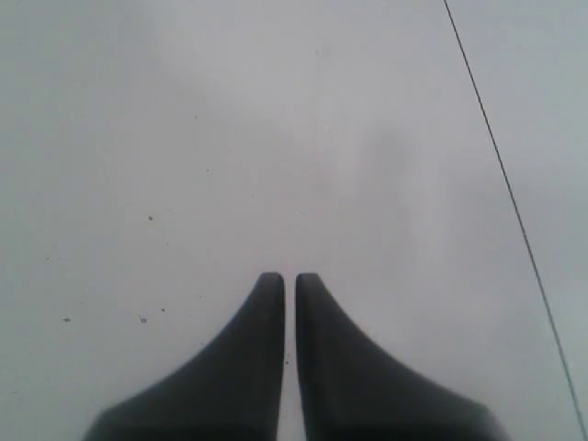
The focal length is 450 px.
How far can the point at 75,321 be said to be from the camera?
21.78 inches

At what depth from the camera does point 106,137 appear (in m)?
0.615

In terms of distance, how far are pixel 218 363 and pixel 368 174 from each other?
639 mm

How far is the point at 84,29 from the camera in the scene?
2.135ft

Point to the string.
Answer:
(514,205)

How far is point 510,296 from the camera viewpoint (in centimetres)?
71.6

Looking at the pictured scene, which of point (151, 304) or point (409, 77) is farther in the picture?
point (409, 77)

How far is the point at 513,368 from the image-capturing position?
0.691m

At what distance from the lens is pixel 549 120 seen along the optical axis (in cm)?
81.5

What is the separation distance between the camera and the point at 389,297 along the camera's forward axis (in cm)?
66.4

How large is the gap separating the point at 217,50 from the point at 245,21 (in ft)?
0.241

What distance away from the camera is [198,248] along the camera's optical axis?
610 mm

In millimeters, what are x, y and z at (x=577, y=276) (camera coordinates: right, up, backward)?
(471, -125, -754)

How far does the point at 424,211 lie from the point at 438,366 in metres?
0.228

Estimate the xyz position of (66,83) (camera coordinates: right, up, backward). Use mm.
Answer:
(-308, 160, -624)

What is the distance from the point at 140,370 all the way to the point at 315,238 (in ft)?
0.936

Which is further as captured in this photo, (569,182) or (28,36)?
(569,182)

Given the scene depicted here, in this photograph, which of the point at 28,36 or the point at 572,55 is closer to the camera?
the point at 28,36
